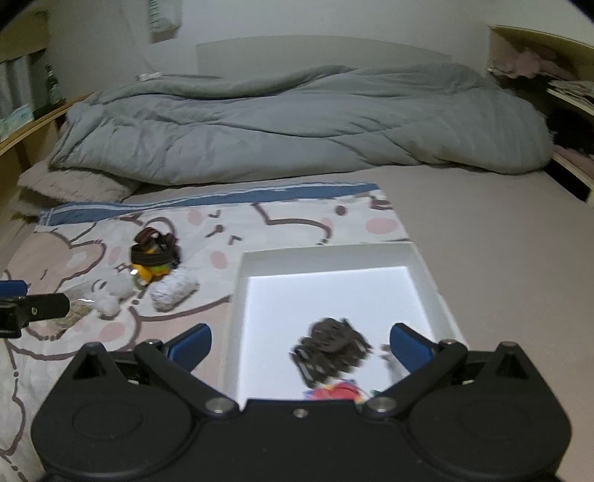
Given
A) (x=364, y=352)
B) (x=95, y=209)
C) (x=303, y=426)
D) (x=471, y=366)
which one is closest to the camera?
(x=303, y=426)

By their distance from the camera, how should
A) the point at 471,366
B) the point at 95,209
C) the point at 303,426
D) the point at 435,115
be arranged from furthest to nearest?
the point at 435,115
the point at 95,209
the point at 471,366
the point at 303,426

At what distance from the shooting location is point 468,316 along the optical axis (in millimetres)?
380

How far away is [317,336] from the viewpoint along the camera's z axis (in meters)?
0.307

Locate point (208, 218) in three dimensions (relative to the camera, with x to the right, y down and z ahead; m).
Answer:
(-0.191, -0.080, 0.538)

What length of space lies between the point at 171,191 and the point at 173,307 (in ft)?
1.433

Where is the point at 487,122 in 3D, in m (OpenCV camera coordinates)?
(0.642, -0.468, 0.718)

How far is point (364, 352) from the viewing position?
31.8 cm

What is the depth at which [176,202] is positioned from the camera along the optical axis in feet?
2.054

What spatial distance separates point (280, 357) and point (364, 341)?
0.108 meters

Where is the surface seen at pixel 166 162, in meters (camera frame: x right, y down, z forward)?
(-0.373, -0.261, 0.664)

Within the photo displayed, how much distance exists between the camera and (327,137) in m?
0.704

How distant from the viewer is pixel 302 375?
1.031 feet

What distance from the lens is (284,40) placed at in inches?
35.11

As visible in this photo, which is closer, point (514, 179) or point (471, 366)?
point (471, 366)

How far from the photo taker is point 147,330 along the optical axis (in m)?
0.365

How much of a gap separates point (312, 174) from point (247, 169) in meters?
0.172

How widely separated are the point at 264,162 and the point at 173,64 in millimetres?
783

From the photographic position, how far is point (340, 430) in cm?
4.9

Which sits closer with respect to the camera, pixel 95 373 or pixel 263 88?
pixel 95 373

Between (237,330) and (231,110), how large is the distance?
68.2 cm

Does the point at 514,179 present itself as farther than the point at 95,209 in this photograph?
Yes

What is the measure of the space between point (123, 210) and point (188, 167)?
21.1 cm
